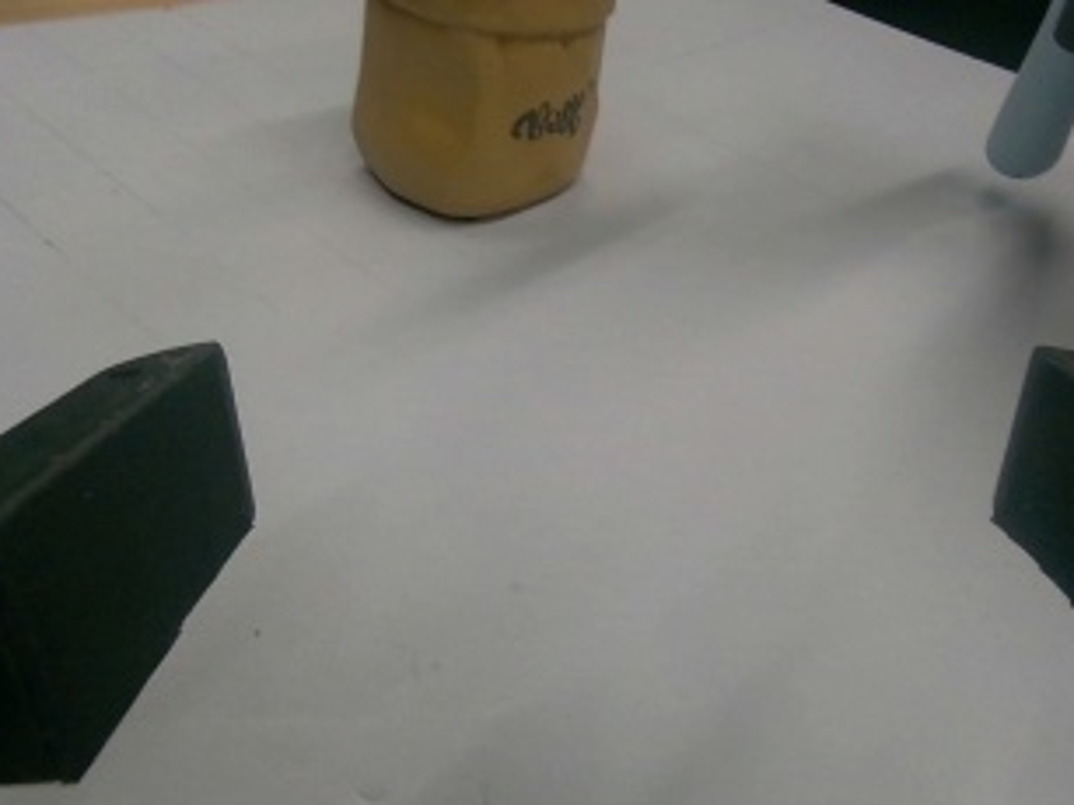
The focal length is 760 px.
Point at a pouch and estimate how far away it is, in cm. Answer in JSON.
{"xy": [481, 92], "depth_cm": 22.3}
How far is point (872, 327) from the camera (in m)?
0.252
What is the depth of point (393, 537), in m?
0.161
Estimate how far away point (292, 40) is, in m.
0.339
